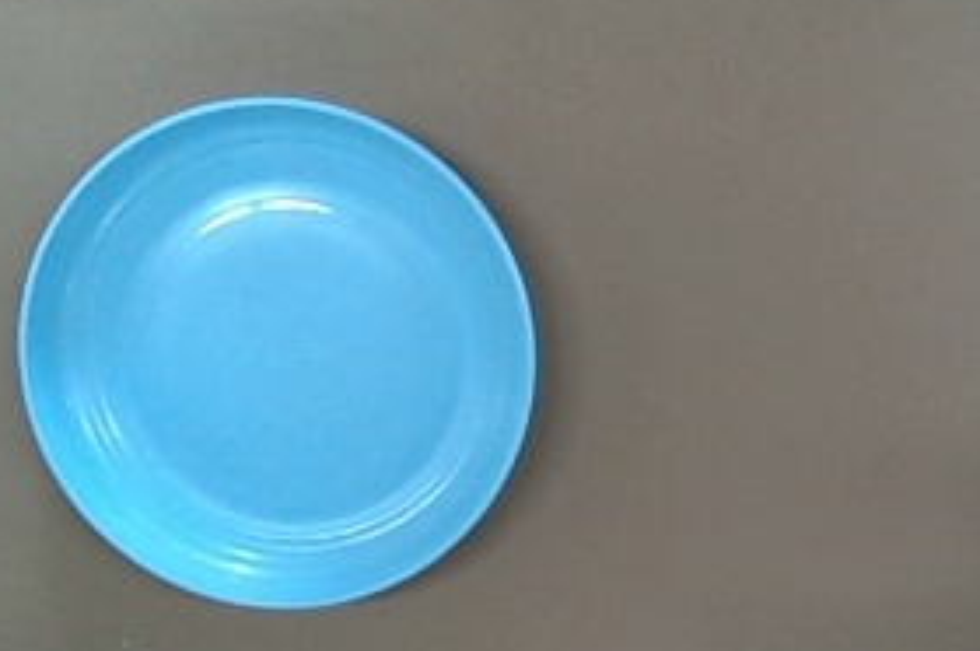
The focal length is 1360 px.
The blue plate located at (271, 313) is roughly 7.8 inches across.
